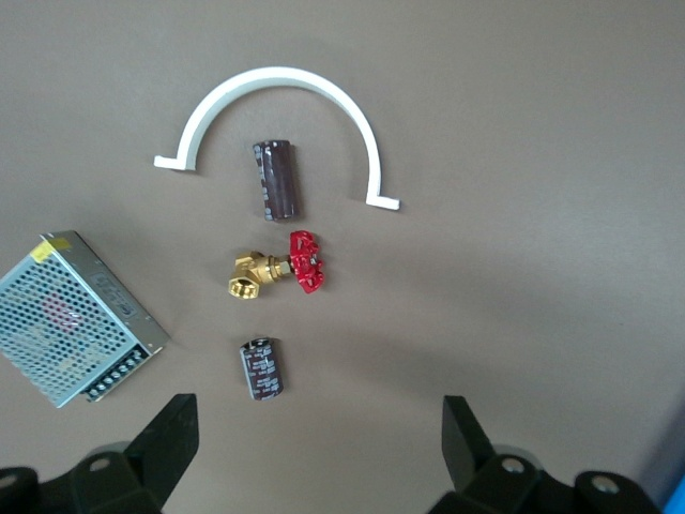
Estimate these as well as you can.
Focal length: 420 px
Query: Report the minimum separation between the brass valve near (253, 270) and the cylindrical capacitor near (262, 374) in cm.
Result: 4.2
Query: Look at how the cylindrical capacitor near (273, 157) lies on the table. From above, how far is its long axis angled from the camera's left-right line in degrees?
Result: 82
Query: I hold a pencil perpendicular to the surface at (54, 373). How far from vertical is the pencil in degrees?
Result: 4
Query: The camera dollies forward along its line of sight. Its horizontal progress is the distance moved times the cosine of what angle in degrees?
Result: 81
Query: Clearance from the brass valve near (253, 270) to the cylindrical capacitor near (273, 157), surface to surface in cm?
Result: 1.2
